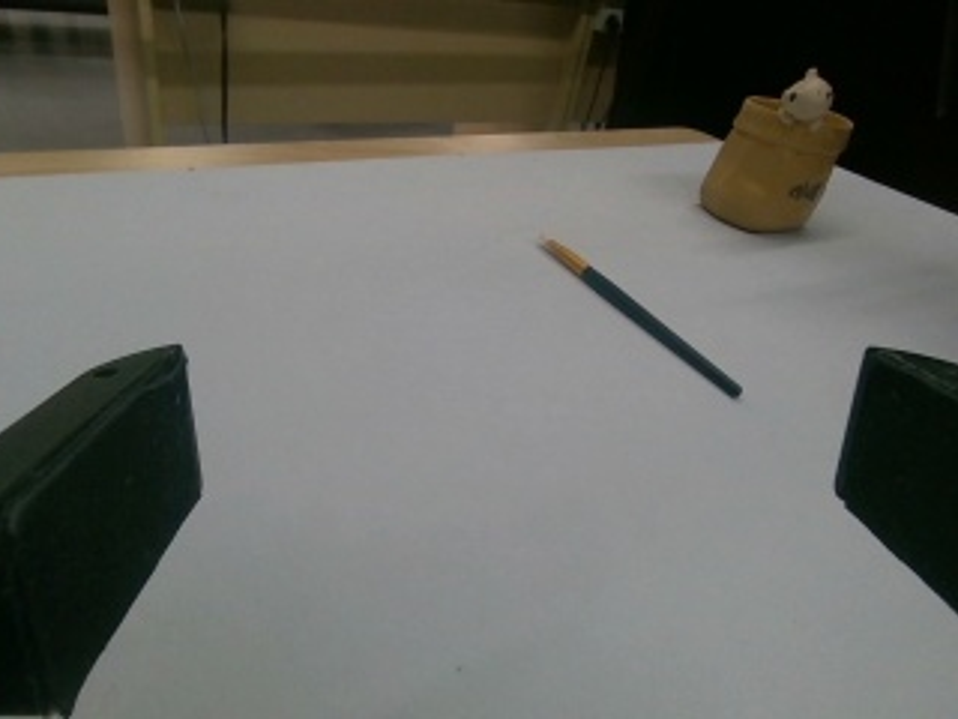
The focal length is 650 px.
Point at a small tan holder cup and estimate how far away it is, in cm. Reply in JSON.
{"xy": [773, 166], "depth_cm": 42.8}
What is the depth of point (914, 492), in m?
0.08
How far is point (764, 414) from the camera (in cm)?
27.4
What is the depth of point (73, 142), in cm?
215.9
